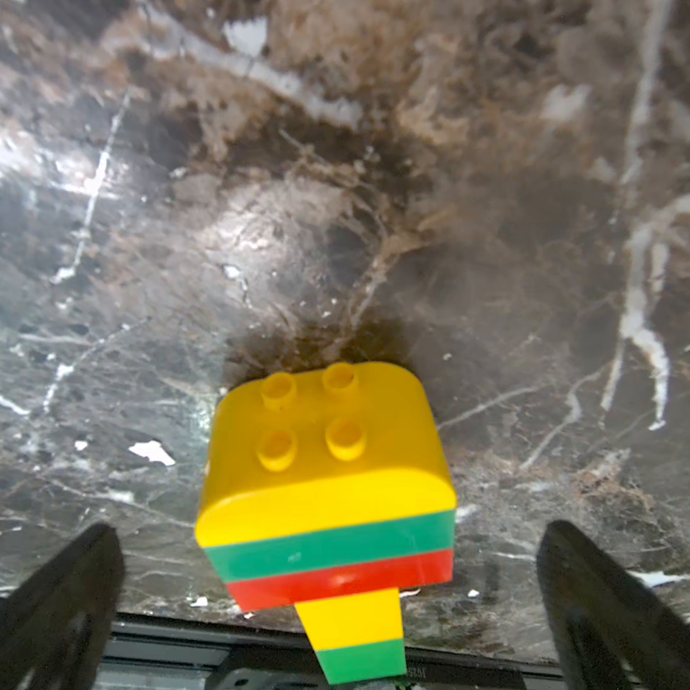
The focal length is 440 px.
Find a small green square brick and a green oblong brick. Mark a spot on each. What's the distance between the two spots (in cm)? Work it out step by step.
Small green square brick: pixel (369, 661), depth ~ 16.8 cm
Green oblong brick: pixel (420, 534), depth ~ 11.0 cm
Difference across the image ~ 7.6 cm
Depth difference = 16.8 - 11.0 = 5.8 cm
Distance = sqrt(difference across the image**2 + depth difference**2) = sqrt(7.6**2 + 5.8**2) = 9.6 cm
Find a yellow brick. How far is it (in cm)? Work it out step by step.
Pixel: (291, 483)
Edge pixels: (209, 465), (436, 430)
Apparent size = sqrt((436 - 209)**2 + (465 - 430)**2) = 230 px
Real size ~ 5.5 cm
Depth = focal length * real size / apparent size = 440 * 5.5 / 230 = 10.5 cm
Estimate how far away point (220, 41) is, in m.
0.08
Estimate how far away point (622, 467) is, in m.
0.16
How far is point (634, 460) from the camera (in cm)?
15.8
